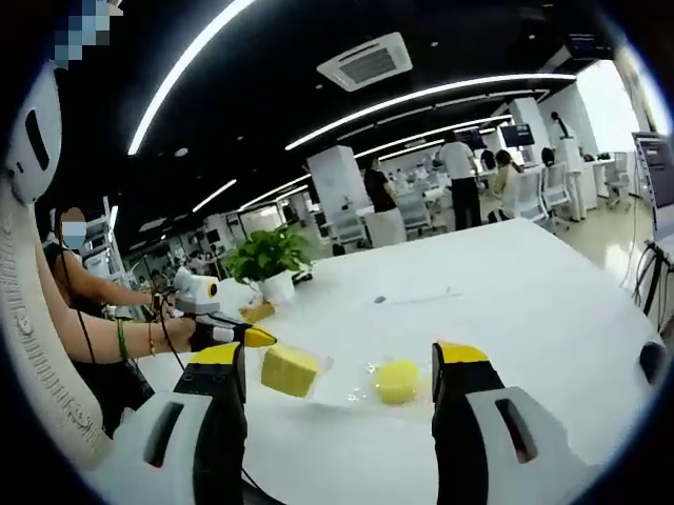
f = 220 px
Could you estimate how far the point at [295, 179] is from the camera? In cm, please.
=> around 536.4 centimeters
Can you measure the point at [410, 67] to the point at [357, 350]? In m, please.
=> around 3.092 meters
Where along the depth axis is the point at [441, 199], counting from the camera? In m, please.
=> around 2.937 meters
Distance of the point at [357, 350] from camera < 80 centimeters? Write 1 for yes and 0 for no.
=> 1
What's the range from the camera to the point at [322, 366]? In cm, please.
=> around 30.7 centimeters
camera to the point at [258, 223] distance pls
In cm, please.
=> around 543.5 centimeters
